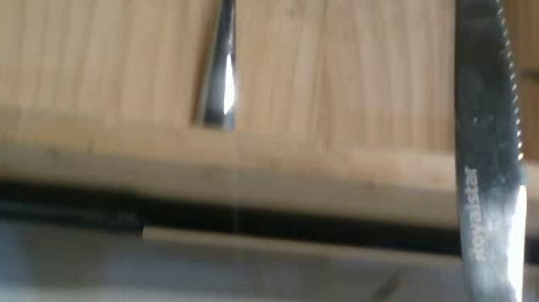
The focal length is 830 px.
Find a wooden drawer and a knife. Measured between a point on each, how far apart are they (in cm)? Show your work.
Wooden drawer: at (57, 28), depth ≈ 41.3 cm
Knife: at (490, 172), depth ≈ 17.9 cm
Gap across the image ≈ 19.4 cm
Depth gap = 41.3 − 17.9 = 23.4 cm
Distance = √(gap across the image² + depth gap²) = √(19.4² + 23.4²) = 30.4 cm
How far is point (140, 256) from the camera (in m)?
0.404
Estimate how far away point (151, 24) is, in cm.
42.0
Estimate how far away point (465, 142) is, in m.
0.181
